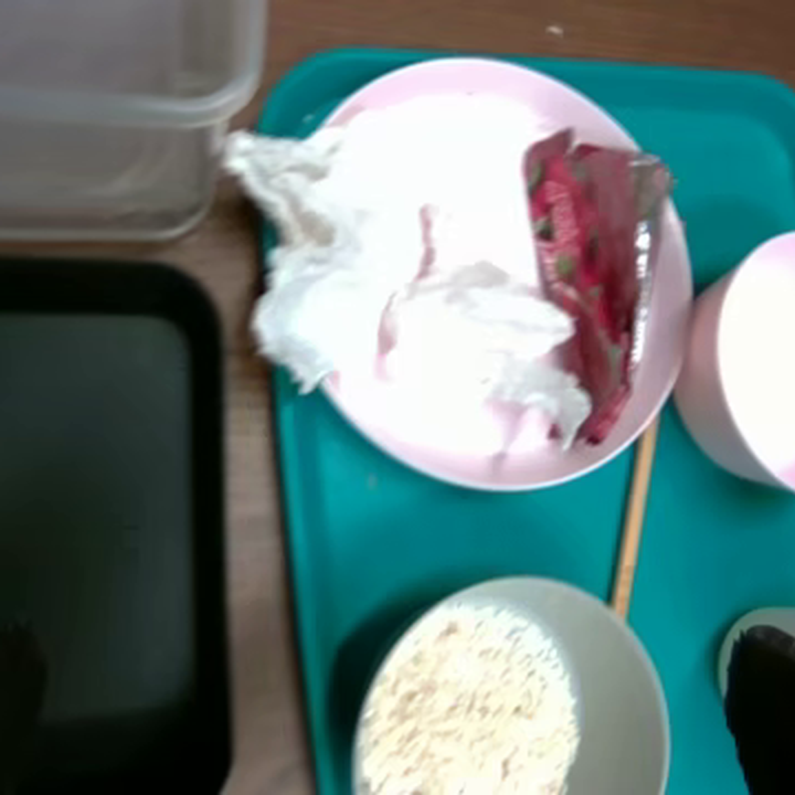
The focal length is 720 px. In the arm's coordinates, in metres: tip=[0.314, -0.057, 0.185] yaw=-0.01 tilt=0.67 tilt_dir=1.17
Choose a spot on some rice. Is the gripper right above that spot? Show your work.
Rice: pixel (471, 709)
Spot straight below the gripper: (240, 560)
Error right in the image: about 0.091 m
Error up in the image: about -0.059 m
Image right, in the arm's axes = (cos(yaw), sin(yaw)) = (cos(-0.01), sin(-0.01)) = (1.000, -0.010)
Image up, in the arm's axes = (-sin(yaw), cos(yaw)) = (0.010, 1.000)
Move = error right * image right + error up * image up = 0.091 * (1.000, -0.010) + (-0.059) * (0.010, 1.000) = (0.090, -0.060) m
Goal = tip + move = (0.314, -0.057) + (0.090, -0.060) = (0.404, -0.117) m
Distance to move = sqrt(0.090^2 + (-0.060)^2) = 0.108 m
Lined up (within 0.02 m)? 0.108 >= 0.02, so no
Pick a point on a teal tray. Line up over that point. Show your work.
Teal tray: pixel (398, 537)
Spot straight below the gripper: (240, 560)
Error right in the image: about 0.064 m
Error up in the image: about 0.008 m
Image right, in the arm's axes = (cos(yaw), sin(yaw)) = (cos(-0.01), sin(-0.01)) = (1.000, -0.010)
Image up, in the arm's axes = (-sin(yaw), cos(yaw)) = (0.010, 1.000)
Move = error right * image right + error up * image up = 0.064 * (1.000, -0.010) + 0.008 * (0.010, 1.000) = (0.064, 0.007) m
Goal = tip + move = (0.314, -0.057) + (0.064, 0.007) = (0.378, -0.050) m
Distance to move = sqrt(0.064^2 + 0.007^2) = 0.064 m
Already lined up (within 0.02 m)? 0.064 >= 0.02, so no
